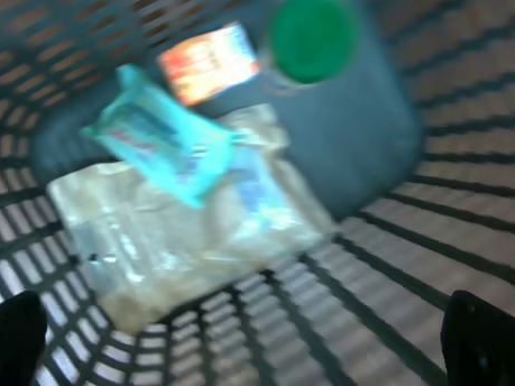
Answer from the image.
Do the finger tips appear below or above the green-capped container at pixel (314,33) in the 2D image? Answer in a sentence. The finger tips appear below the green-capped container at pixel (314,33) in the 2D image.
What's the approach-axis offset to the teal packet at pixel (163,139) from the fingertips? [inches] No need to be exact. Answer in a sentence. The forward distance from the fingertips along the approach axis to the teal packet at pixel (163,139) is 10 inches.
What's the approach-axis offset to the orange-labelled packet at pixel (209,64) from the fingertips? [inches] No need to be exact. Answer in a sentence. The forward distance from the fingertips along the approach axis to the orange-labelled packet at pixel (209,64) is 11 inches.
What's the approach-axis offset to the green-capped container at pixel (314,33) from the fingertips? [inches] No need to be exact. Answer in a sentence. The forward distance from the fingertips along the approach axis to the green-capped container at pixel (314,33) is 10 inches.
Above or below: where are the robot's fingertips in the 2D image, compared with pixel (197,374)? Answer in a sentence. In the 2D image, the robot's fingertips are above pixel (197,374).
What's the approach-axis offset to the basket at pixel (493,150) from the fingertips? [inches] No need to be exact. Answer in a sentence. The forward distance from the fingertips along the approach axis to the basket at pixel (493,150) is 8 inches.
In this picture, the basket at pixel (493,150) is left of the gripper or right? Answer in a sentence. To center on the basket at pixel (493,150), the arm must translate right.
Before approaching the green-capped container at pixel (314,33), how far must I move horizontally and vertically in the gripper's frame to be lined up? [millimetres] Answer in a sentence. In the end effector's frame, pointing the fingers straight at the green-capped container at pixel (314,33) calls for a shift of 72 millimetres to the right and 54 millimetres up.
